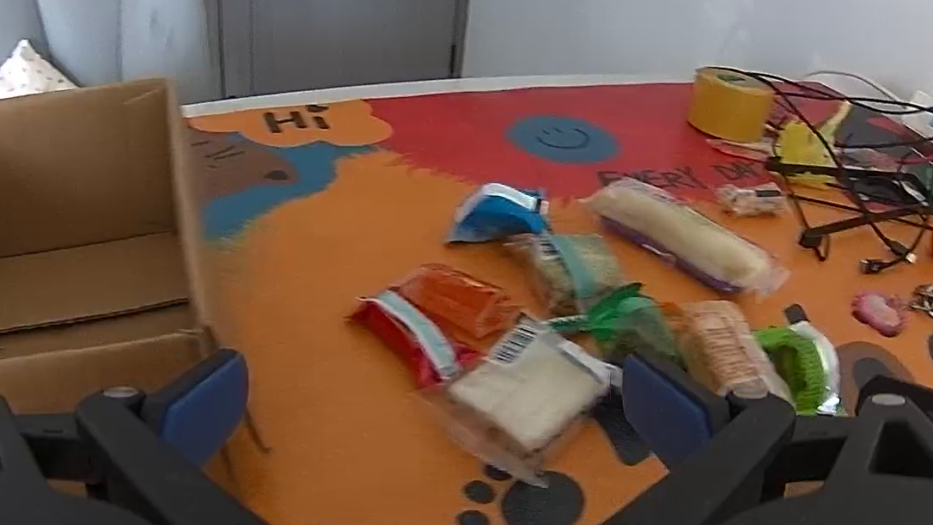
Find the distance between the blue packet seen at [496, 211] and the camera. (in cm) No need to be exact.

Roughly 37 cm

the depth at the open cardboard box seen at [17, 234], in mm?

Roughly 314 mm

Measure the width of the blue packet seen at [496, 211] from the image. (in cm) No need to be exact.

Roughly 3 cm

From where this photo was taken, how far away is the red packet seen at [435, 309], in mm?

Roughly 309 mm

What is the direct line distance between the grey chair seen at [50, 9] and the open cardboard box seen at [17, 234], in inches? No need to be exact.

Roughly 25 in

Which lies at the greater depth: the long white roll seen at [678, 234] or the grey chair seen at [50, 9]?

The grey chair

